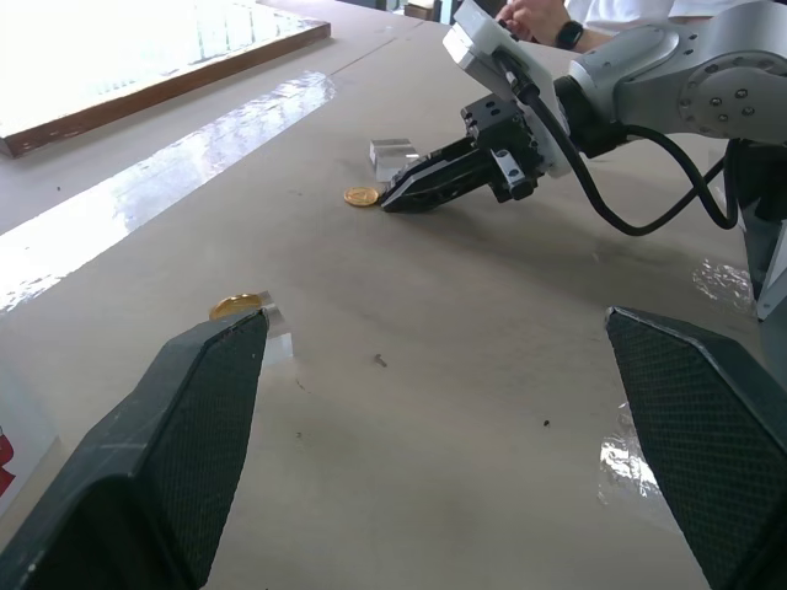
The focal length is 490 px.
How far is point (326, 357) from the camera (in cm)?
22.5
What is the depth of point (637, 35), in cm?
26.8
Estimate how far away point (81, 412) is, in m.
0.192
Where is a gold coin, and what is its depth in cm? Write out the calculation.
Pixel: (362, 196)
Opposite edges: (344, 196), (378, 196)
Size in the image = 378 - 344 = 34 px
True size ~ 2.2 cm
Distance = focal length * true size / size in the image = 490 * 2.2 / 34 = 31.7 cm
